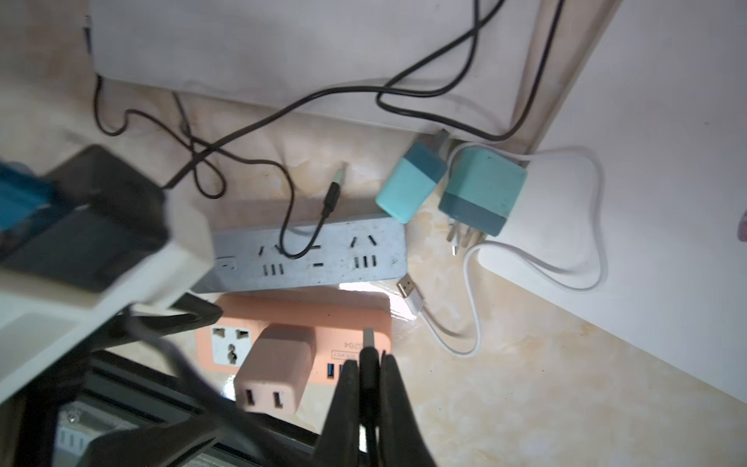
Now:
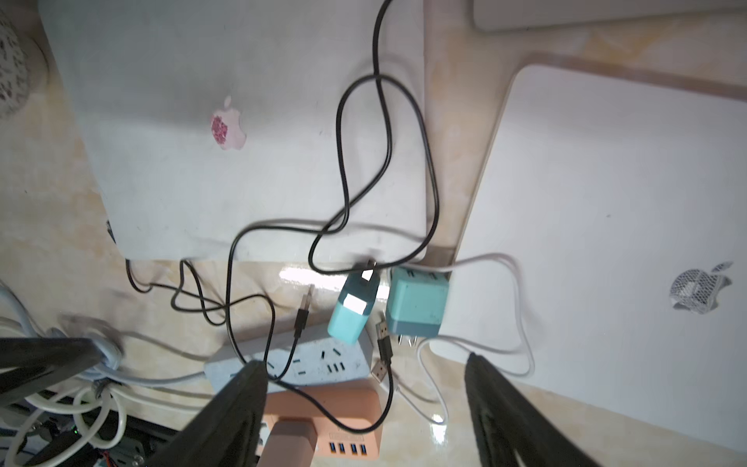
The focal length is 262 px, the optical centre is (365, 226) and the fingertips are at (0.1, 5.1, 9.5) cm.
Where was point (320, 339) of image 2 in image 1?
[355, 220]
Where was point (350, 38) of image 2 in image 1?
out of view
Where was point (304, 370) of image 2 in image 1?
[321, 261]
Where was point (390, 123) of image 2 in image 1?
out of view
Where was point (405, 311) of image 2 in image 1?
[476, 190]
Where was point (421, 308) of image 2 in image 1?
[494, 192]
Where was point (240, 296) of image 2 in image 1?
[251, 158]
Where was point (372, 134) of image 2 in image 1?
out of view
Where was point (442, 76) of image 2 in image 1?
out of view
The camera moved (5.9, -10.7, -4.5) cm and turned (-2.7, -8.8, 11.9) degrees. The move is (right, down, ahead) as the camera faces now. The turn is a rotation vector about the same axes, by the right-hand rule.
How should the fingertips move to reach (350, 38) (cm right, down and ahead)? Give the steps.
In image 1: out of view, so can't triangulate
Estimated depth: about 17.4 cm
Right of the camera: about -1.0 cm
Down from the camera: about -11.7 cm
From the fingertips = (right, down, depth) - fingertips = (-1.0, -11.7, 17.4) - (0.1, 5.1, 9.5) = (-1.1, -16.8, 7.9) cm
Between the fingers? no
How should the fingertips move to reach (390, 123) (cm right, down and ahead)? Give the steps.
In image 1: out of view, so can't triangulate
Estimated depth: about 18.4 cm
Right of the camera: about 1.8 cm
Down from the camera: about -6.7 cm
From the fingertips = (right, down, depth) - fingertips = (1.8, -6.7, 18.4) - (0.1, 5.1, 9.5) = (1.7, -11.8, 8.9) cm
Between the fingers? no
